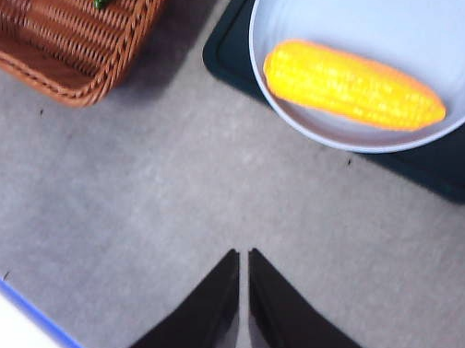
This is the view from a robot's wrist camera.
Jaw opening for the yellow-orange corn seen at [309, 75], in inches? It measures about 1.8 in.
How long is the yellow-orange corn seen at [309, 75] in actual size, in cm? 13.8 cm, roughly.
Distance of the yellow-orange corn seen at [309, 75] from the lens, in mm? Somewhere near 314 mm.
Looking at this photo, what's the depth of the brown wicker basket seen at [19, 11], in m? Somewhere near 0.422 m.
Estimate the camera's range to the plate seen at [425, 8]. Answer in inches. It's roughly 13.5 in from the lens.
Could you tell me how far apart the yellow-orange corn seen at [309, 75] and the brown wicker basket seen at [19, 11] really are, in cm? Close to 30.8 cm.
